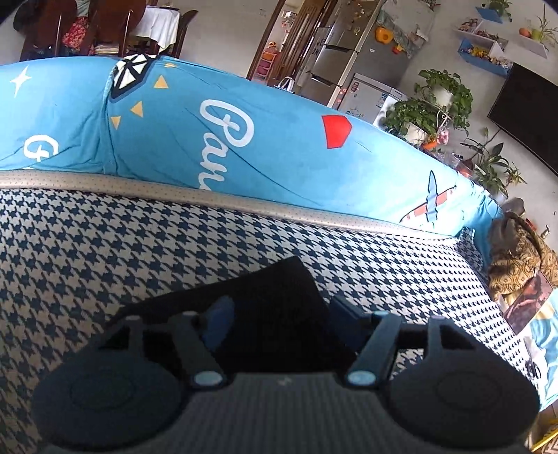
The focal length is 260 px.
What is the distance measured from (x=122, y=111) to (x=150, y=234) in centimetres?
18.8

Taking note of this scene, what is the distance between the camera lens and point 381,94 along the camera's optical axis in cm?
150.6

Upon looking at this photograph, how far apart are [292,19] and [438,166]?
474.1 cm

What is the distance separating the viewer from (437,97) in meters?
1.239

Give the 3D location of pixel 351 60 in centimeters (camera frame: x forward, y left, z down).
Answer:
(169.3, -54.5, -146.8)

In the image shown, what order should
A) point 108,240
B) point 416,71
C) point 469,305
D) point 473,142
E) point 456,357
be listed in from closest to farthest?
1. point 456,357
2. point 108,240
3. point 469,305
4. point 473,142
5. point 416,71

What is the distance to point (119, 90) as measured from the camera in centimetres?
25.9

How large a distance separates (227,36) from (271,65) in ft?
3.711

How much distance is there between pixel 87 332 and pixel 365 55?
237.2 cm

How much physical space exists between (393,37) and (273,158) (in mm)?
2222

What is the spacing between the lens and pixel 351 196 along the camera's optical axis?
17.71 inches

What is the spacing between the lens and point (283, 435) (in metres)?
0.040

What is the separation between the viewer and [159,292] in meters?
0.214

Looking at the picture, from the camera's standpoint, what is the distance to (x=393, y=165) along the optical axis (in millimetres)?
450

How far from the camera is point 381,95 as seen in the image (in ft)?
4.939

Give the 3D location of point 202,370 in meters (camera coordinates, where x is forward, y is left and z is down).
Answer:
(0.061, 0.022, 0.035)

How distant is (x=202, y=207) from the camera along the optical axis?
1.023ft

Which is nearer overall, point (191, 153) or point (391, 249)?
point (191, 153)

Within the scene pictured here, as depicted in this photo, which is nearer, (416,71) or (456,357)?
(456,357)

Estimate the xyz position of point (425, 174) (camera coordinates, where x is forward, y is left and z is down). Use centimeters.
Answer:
(48.4, -30.2, -14.2)

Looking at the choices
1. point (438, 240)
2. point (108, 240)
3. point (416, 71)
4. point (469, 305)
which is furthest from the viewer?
point (416, 71)

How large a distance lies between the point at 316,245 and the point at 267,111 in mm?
205

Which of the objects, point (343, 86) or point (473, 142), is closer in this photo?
point (473, 142)
